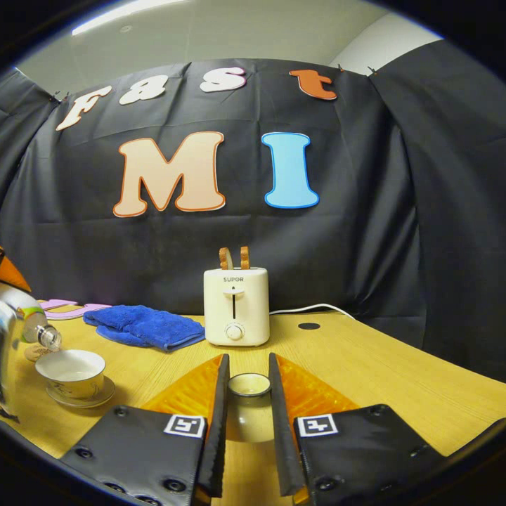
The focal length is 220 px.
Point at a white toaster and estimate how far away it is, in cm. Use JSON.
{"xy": [237, 287], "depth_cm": 42.5}
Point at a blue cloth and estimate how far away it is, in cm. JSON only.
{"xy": [136, 325], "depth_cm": 46.0}
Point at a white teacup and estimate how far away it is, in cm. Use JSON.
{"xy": [80, 381], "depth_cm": 15.1}
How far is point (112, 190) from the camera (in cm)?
68.5
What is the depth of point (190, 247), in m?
0.70
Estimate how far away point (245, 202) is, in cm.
68.0
